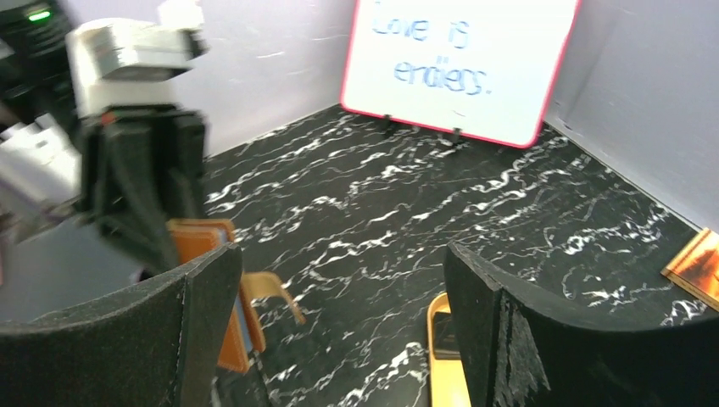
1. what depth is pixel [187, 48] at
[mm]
225 mm
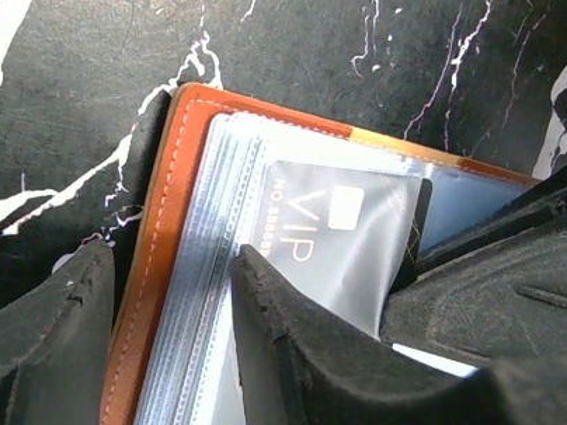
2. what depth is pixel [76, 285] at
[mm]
107 mm
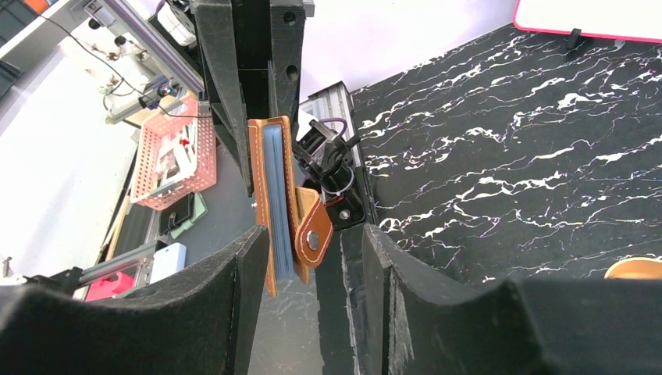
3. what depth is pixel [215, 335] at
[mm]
78 mm
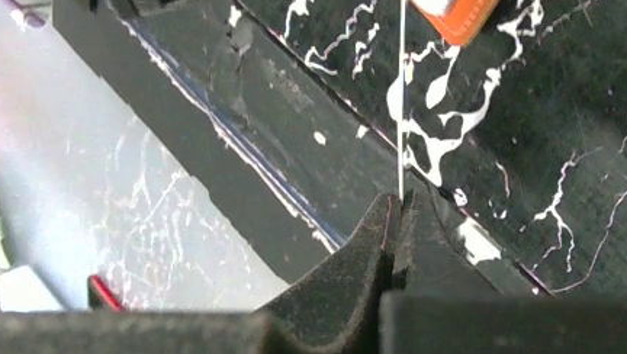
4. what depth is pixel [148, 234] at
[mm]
467 mm
